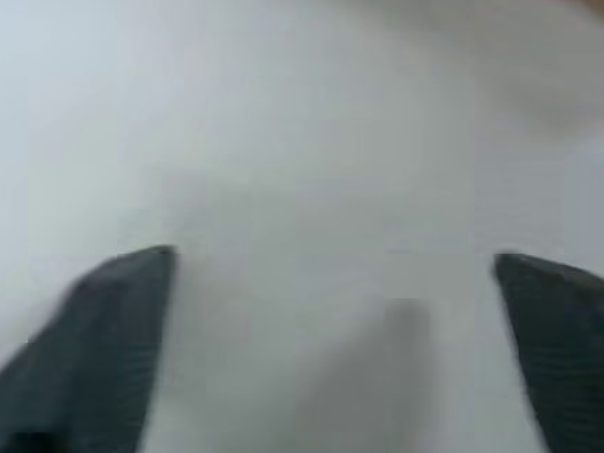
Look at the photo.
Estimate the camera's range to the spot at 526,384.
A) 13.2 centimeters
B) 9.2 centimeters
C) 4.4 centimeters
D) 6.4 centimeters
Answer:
B
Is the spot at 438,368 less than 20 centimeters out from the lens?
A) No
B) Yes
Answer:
B
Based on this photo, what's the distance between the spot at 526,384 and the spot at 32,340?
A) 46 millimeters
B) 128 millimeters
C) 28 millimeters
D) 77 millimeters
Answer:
D
